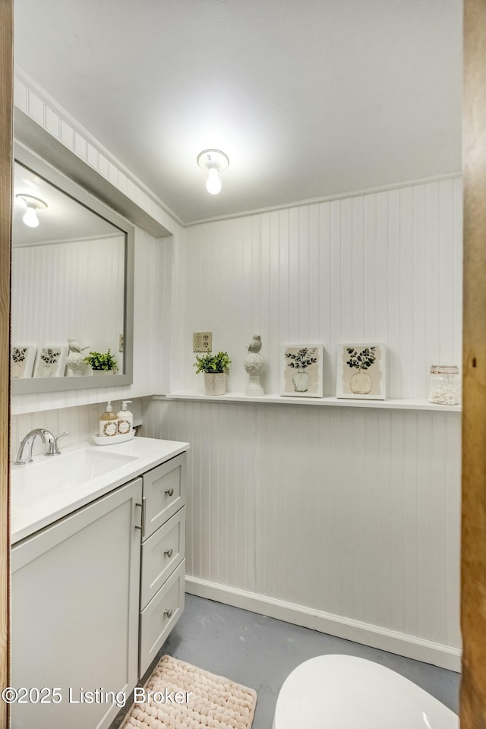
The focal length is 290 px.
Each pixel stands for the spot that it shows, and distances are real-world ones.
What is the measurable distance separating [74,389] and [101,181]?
0.94 metres

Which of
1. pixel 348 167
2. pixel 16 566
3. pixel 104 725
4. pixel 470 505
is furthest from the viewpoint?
pixel 348 167

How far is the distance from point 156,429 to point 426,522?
151 cm

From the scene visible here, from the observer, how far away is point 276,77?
0.94m

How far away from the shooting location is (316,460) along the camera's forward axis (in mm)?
1520

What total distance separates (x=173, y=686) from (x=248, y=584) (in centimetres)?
55

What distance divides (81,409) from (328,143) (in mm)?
1677

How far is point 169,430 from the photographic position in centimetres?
181

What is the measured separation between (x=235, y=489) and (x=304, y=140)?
5.64 ft

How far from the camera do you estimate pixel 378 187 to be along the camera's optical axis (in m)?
1.48

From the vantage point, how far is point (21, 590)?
28.4 inches

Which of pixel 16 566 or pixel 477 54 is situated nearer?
pixel 477 54

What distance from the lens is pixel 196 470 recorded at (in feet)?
5.75

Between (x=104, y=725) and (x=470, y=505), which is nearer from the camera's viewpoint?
(x=470, y=505)

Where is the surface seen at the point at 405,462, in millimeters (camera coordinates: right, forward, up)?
(768, 1377, -464)

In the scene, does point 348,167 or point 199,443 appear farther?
point 199,443

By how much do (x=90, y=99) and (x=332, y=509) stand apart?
6.54ft

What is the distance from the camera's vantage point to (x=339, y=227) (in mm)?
1565

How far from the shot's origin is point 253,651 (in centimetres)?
137

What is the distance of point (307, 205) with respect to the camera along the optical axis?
1.63 metres

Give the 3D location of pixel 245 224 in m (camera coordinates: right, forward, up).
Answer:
(0.02, 1.77, 0.85)

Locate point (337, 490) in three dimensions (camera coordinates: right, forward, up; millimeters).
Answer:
(479, 1479, -640)

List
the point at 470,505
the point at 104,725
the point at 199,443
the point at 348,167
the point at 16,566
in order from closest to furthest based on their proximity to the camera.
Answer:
1. the point at 470,505
2. the point at 16,566
3. the point at 104,725
4. the point at 348,167
5. the point at 199,443
